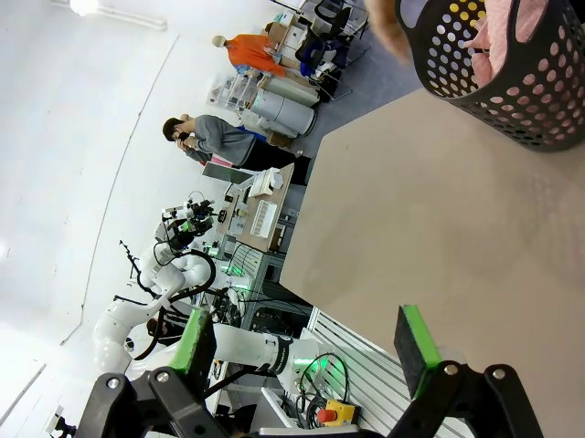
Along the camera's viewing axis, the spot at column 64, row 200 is 3.36 m out.
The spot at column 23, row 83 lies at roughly 2.96 m from the camera.
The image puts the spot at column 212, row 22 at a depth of 3.76 m.
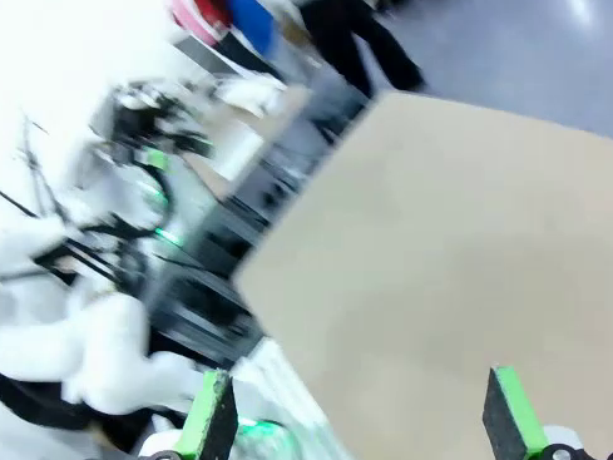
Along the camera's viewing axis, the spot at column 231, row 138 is 2.08 m out.
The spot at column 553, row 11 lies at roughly 2.21 m from the camera.
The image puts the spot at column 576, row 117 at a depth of 1.71 m.
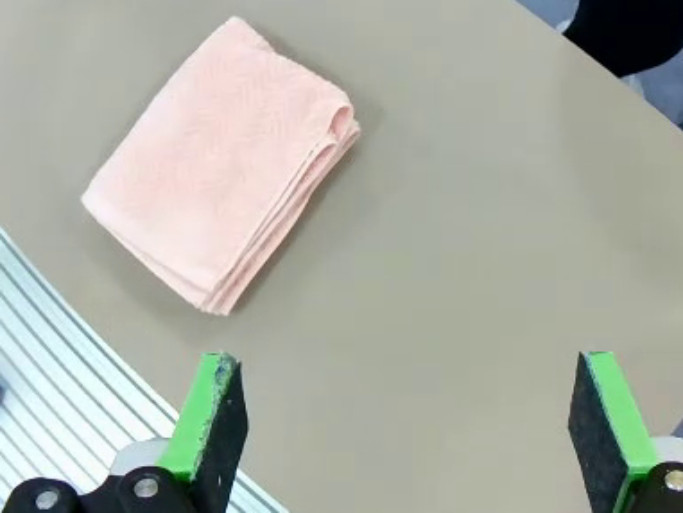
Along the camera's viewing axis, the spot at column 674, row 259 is 0.65 m out.
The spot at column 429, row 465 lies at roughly 0.65 m from the camera.
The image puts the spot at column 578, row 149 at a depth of 0.67 m.
